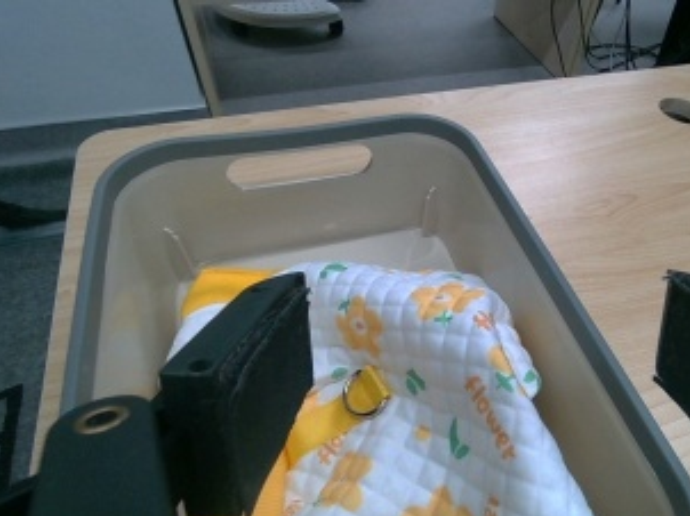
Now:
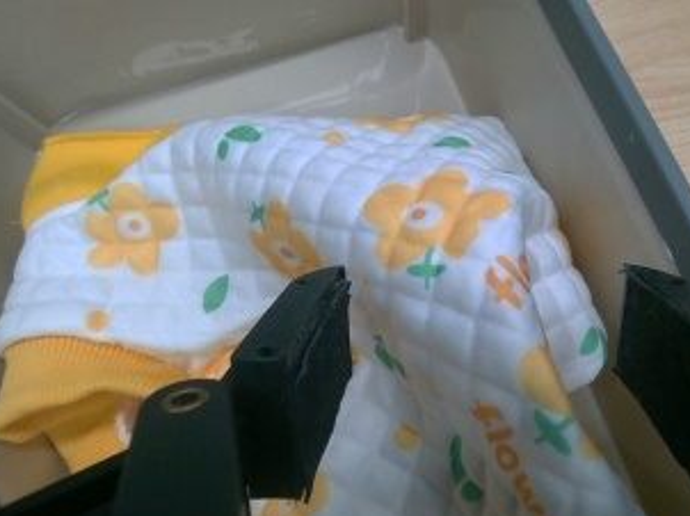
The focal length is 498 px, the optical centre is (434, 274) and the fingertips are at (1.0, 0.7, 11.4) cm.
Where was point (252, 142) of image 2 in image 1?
[341, 271]
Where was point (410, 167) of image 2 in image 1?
[433, 282]
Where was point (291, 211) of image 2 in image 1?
[367, 300]
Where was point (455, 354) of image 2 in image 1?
[457, 355]
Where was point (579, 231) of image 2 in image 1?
[526, 334]
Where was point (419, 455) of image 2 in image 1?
[429, 443]
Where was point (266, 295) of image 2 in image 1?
[333, 364]
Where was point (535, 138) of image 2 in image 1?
[501, 286]
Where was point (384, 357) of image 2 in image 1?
[413, 382]
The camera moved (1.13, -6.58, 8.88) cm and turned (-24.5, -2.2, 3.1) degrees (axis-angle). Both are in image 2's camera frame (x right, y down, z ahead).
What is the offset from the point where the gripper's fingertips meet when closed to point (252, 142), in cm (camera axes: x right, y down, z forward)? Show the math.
In image 1: (341, 271)
Lens distortion: small
With the camera's turn undone = (341, 271) rotated by (24.5, 2.2, -3.1) degrees = (347, 50)
Disparity in x = 347 - 252 = 95 px
Pixels from centre = 347 - 434 = -87 px
Depth = (focal length * move right - pixels from centre * move ahead) / disparity = (498 * 1.13 - (-87) * 8.88) / 95 = (562.74 - (-772.56)) / 95 = 1335.3 / 95 = 14.1 cm
Right of the camera = (x - centre x) * depth / focal length = (252 - 434) * 14.1 / 498 = -5.2 cm
Down from the camera = (y - centre y) * depth / focal length = (142 - 274) * 14.1 / 498 = -3.7 cm
Offset = (right, down, depth) - fingertips = (-5.2, -3.7, 14.1) - (1.0, 0.7, 11.4) = (-6.2, -4.4, 2.7) cm
Between the fingers? no
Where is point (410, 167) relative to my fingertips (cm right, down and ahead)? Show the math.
In image 1: (433, 282)
Lens distortion: small
With the camera's turn undone = (433, 282) rotated by (24.5, 2.2, -3.1) degrees = (447, 56)
Disparity in y = 56 - 167 = -111 px
Pixels from centre = 56 - 274 = -218 px
Depth = (focal length * move down - pixels from centre * move ahead) / disparity = (498 * (-6.58) - (-218) * 8.88) / (-111) = (-3276.84 - (-1935.84)) / (-111) = -1341 / (-111) = 12.1 cm
Right of the camera = (x - centre x) * depth / focal length = (410 - 434) * 12.1 / 498 = -0.6 cm
Down from the camera = (y - centre y) * depth / focal length = (167 - 274) * 12.1 / 498 = -2.6 cm
Offset = (right, down, depth) - fingertips = (-0.6, -2.6, 12.1) - (1.0, 0.7, 11.4) = (-1.6, -3.3, 0.7) cm
Between the fingers? no
